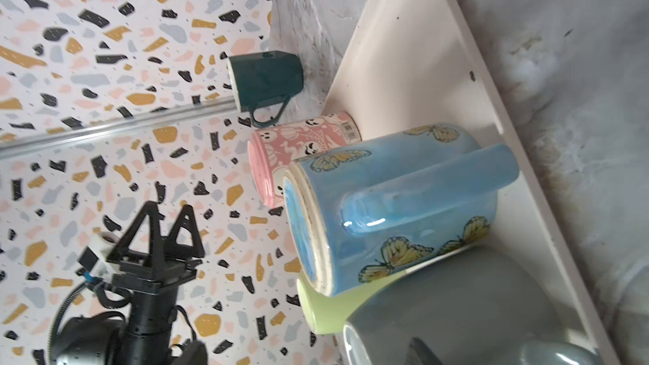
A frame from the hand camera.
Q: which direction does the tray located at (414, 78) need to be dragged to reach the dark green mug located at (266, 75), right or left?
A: left
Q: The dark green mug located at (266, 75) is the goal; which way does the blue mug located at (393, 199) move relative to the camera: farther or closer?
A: farther
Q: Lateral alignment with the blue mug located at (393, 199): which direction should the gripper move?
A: right
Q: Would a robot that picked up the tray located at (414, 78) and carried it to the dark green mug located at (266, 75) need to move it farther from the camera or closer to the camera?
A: farther
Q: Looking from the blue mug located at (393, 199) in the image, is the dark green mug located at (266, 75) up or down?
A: up
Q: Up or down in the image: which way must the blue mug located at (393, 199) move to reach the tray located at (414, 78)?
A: up
